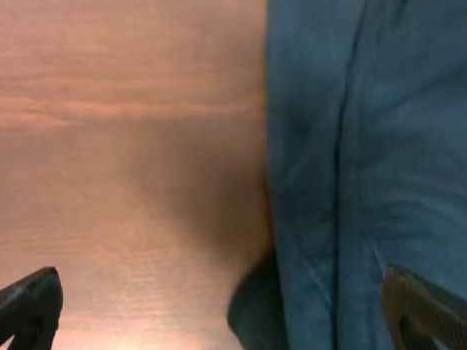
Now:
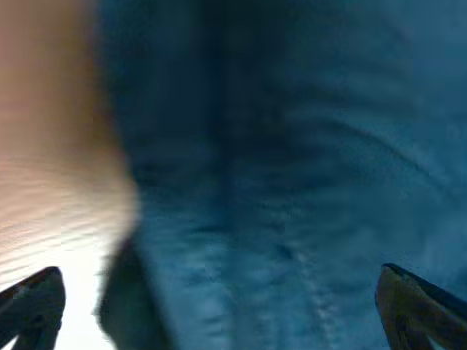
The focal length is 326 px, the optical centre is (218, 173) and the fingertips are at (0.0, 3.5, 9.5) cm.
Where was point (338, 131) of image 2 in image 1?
[417, 207]
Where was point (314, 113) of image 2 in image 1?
[400, 195]
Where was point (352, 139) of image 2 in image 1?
[427, 213]
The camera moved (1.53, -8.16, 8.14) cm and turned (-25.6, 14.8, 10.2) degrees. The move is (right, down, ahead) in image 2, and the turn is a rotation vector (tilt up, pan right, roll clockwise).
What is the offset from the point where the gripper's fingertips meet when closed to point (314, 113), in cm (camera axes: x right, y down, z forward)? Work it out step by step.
In image 1: (400, 195)
Lens distortion: small
Without the rotation = (400, 195) rotated by (25.6, -14.8, -10.2) degrees = (300, 23)
Disparity in y = 23 − 113 = -90 px
Pixels from centre = 23 − 173 = -150 px
Depth = (focal length × move down − pixels from centre × move ahead) ÷ disparity = (326 × (-8.16) − (-150) × 8.14) ÷ (-90) = (-2660.16 − (-1221)) ÷ (-90) = -1439.16 ÷ (-90) = 16.0 cm
Right of the camera = (x − centre x) × depth ÷ focal length = (314 − 218) × 16.0 ÷ 326 = 4.7 cm
Down from the camera = (y − centre y) × depth ÷ focal length = (113 − 173) × 16.0 ÷ 326 = -2.9 cm
From the fingertips = (right, down, depth) − fingertips = (4.7, -2.9, 16.0) − (0.0, 3.5, 9.5) = (4.7, -6.4, 6.5) cm
If I closed now, would that point be between the fingertips? no
